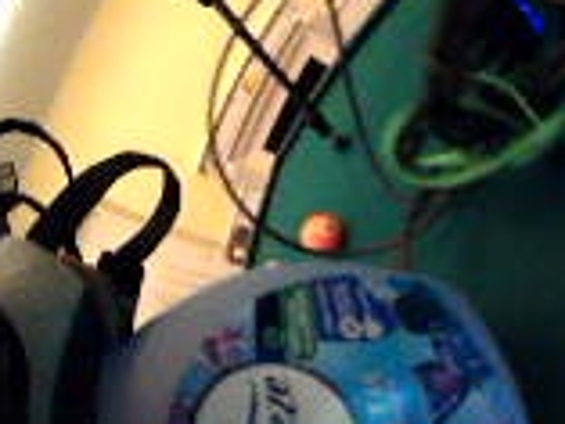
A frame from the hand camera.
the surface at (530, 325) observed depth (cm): 10.1
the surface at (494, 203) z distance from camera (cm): 14.8
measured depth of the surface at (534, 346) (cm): 9.5
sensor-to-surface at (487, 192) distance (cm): 15.7
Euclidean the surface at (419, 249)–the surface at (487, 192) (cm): 8.1
